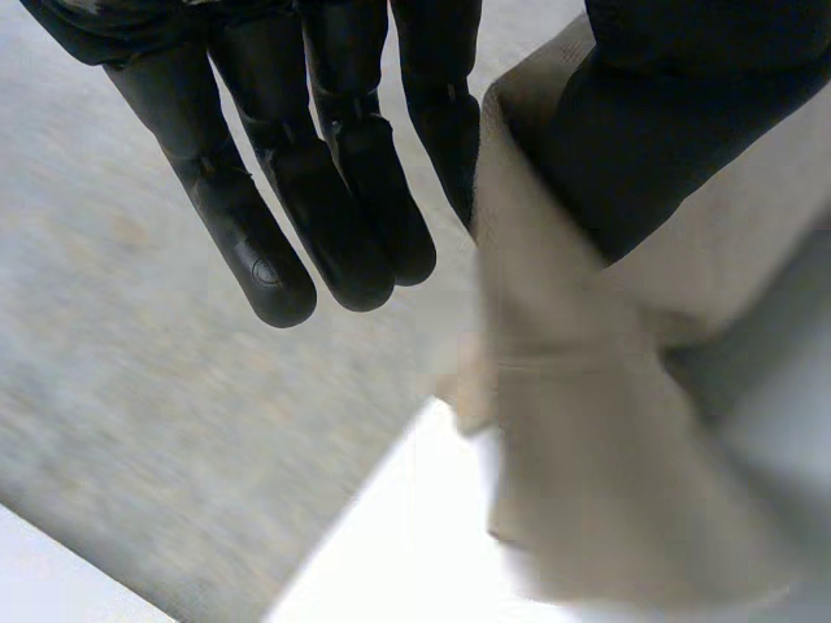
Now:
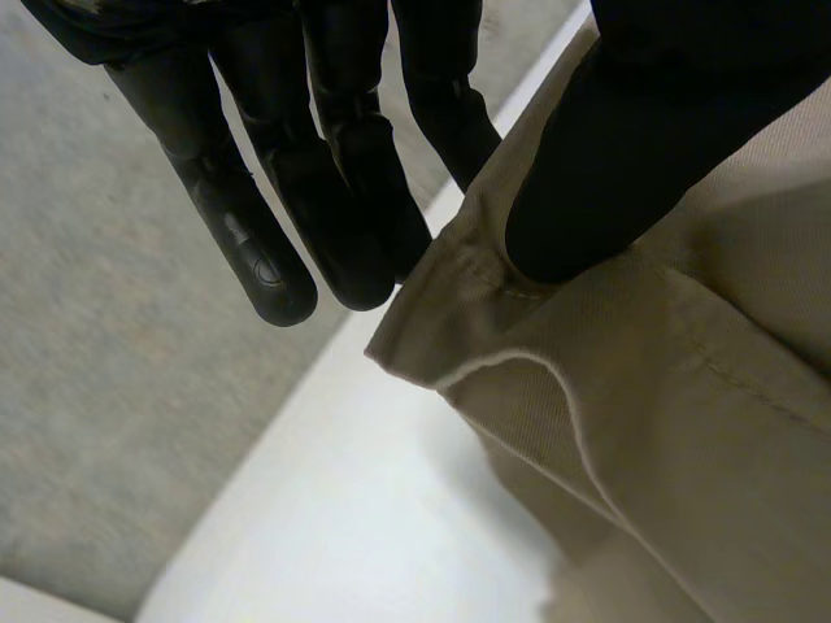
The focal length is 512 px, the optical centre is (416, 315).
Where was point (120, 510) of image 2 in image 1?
[237, 551]
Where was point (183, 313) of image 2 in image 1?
[303, 381]
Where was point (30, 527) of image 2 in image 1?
[168, 556]
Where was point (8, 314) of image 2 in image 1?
[173, 376]
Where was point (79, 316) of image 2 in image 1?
[223, 379]
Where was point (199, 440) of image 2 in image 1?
[306, 494]
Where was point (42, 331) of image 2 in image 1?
[195, 391]
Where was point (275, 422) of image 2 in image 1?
[373, 483]
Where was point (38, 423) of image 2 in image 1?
[183, 467]
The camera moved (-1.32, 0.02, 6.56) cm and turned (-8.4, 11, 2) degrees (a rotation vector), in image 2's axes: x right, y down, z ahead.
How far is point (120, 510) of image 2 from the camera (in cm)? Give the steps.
Match in image 1: (237, 551)
Lens distortion: small
With the camera's turn undone = (237, 551) rotated by (8.4, -11, -2) degrees = (139, 489)
Disparity in y = 489 - 510 = -21 px
Pixels from centre = 489 - 315 = 174 px
Depth = (focal length * move down - pixels from centre * move ahead) / disparity = (512 * 0.02 - 174 * 6.56) / (-21) = (10.24 - 1141.44) / (-21) = -1131.2 / (-21) = 53.9 cm
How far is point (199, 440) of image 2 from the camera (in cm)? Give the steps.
Match in image 1: (306, 494)
Lens distortion: small
With the camera's turn undone = (306, 494) rotated by (8.4, -11, -2) degrees = (210, 427)
Disparity in y = 427 - 440 = -13 px
Pixels from centre = 427 - 315 = 112 px
Depth = (focal length * move down - pixels from centre * move ahead) / disparity = (512 * 0.02 - 112 * 6.56) / (-13) = (10.24 - 734.72) / (-13) = -724.48 / (-13) = 55.7 cm
